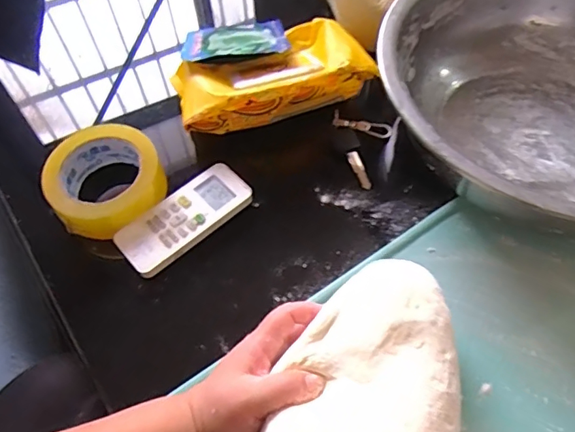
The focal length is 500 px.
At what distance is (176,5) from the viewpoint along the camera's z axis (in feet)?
7.876

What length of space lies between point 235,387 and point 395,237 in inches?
8.58

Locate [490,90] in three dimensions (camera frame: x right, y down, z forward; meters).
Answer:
(0.232, -0.143, 0.575)

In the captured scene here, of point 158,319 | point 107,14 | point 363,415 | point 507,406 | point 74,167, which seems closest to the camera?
point 363,415

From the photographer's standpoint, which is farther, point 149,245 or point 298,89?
point 298,89

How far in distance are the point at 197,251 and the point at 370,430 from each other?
0.244 meters

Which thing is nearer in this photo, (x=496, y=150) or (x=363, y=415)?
(x=363, y=415)

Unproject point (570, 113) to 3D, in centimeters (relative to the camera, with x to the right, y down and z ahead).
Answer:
(31.1, -11.2, 55.3)

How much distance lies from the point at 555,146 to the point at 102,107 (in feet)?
8.457

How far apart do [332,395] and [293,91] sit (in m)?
0.303

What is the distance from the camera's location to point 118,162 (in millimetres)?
544

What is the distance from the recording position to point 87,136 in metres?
0.491

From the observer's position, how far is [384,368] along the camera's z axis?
326 mm

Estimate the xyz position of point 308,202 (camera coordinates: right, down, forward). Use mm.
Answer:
(21, -13, 507)

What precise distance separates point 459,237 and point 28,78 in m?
2.556

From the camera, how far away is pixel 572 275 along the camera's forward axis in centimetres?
45.6

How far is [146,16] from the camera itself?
2418mm

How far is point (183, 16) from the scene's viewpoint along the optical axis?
2.462 metres

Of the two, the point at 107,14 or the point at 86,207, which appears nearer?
the point at 86,207

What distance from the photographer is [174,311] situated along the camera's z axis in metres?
0.456

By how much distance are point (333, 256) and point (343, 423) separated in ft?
0.617

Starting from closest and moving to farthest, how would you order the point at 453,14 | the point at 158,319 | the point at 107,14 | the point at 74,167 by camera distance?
the point at 158,319 < the point at 74,167 < the point at 453,14 < the point at 107,14

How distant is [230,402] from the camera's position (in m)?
0.332
